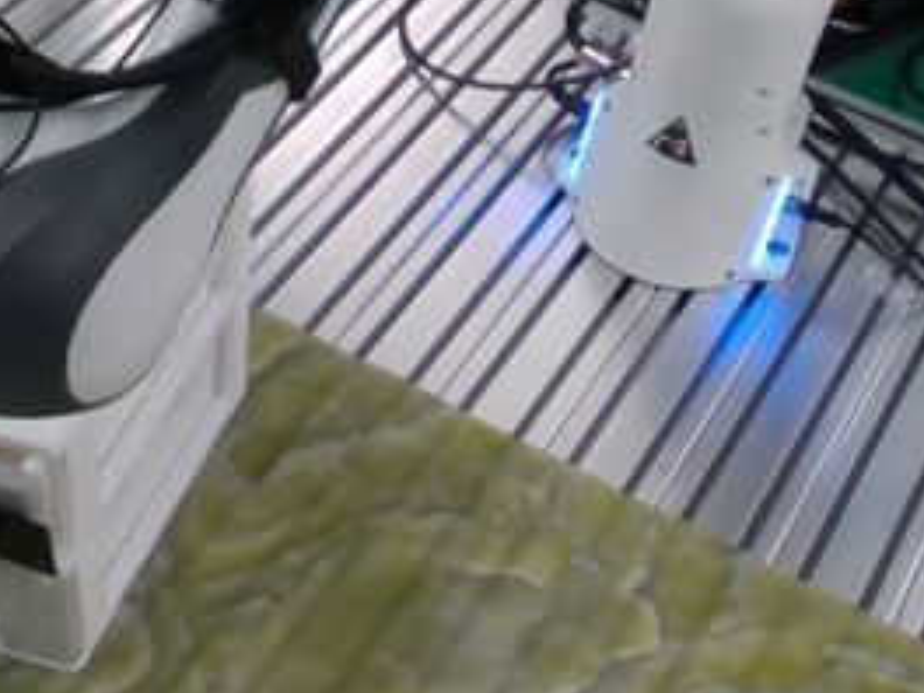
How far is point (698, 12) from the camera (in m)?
0.971
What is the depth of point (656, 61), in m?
1.021
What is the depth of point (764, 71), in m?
0.991
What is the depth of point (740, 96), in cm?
100.5
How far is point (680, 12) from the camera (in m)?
0.982
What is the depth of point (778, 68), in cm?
99.3
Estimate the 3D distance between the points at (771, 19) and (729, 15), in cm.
2.5
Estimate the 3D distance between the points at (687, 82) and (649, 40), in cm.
4.2
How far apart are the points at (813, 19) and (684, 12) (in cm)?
7.9
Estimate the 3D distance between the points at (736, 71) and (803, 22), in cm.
4.9
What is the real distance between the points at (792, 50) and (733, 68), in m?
0.038
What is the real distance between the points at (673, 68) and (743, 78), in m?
0.046
